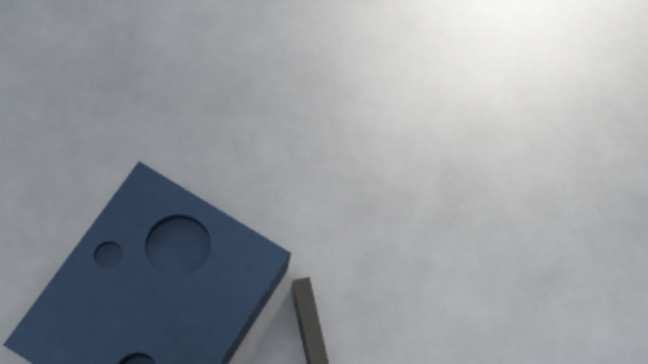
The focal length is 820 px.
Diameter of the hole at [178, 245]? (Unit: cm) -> 3.5
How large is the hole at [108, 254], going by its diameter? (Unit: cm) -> 1.5
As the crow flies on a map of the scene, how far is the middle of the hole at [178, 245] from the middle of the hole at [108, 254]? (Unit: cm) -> 3.7
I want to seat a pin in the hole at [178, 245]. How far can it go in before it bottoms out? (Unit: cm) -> 0.8
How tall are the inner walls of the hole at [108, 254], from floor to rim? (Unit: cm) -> 0.6
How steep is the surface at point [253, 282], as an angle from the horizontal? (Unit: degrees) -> 0
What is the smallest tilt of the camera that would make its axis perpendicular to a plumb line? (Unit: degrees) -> 69
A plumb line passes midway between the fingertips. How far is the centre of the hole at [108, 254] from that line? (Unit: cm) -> 15.4
